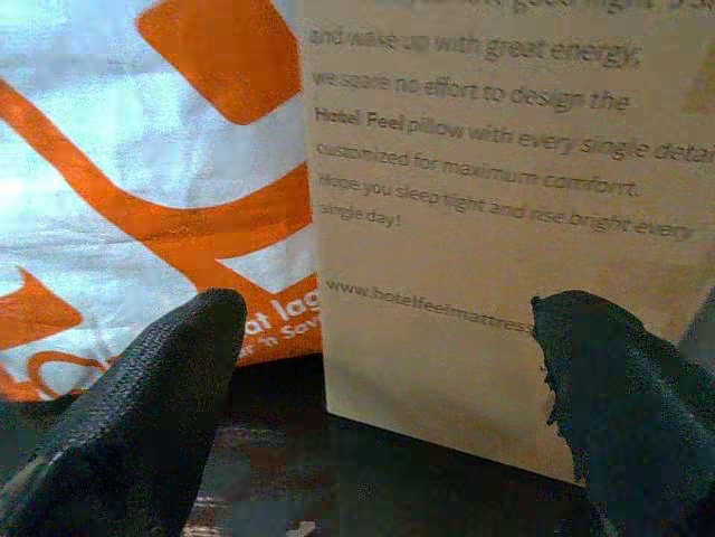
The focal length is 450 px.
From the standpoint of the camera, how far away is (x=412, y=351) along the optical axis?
0.761 ft

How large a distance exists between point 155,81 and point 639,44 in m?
0.18

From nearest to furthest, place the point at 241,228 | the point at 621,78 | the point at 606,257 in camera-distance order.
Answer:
the point at 621,78 < the point at 606,257 < the point at 241,228

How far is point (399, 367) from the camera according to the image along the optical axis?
0.24 metres

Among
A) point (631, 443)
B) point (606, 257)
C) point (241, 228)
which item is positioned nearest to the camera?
point (631, 443)

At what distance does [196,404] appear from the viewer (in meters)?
0.08

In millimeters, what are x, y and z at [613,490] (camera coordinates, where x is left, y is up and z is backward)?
(-42, -37, -73)

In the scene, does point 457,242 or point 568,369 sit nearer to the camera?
point 568,369

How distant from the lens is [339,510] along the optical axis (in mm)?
252

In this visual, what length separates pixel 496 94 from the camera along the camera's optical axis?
0.15 m

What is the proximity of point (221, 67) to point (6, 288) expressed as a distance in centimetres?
17.8

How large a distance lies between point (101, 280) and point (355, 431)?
0.18 m

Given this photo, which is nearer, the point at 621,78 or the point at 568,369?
the point at 568,369

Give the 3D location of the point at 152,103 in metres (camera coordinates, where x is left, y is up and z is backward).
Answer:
(0.088, 0.068, -0.191)

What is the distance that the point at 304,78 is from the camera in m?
0.17

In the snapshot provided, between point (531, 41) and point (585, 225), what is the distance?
0.220 feet

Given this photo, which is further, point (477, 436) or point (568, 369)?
point (477, 436)

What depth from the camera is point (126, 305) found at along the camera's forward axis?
254mm

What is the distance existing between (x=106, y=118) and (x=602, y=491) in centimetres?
21.8

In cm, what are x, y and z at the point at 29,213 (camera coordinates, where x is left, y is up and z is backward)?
(16.3, 2.5, -22.1)

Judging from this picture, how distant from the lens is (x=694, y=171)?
0.470 feet

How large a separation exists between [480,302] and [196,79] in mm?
155

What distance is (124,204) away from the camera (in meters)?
0.22
